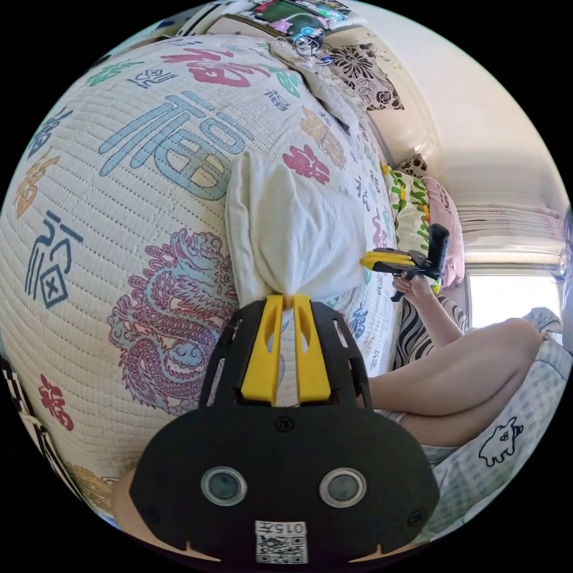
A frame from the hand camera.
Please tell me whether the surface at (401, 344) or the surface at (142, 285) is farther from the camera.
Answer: the surface at (401, 344)
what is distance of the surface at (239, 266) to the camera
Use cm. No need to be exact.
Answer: approx. 13 cm
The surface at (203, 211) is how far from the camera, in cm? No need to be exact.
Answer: approx. 12 cm
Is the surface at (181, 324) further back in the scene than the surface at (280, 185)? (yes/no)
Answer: no
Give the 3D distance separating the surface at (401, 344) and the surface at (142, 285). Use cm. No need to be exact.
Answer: approx. 109 cm
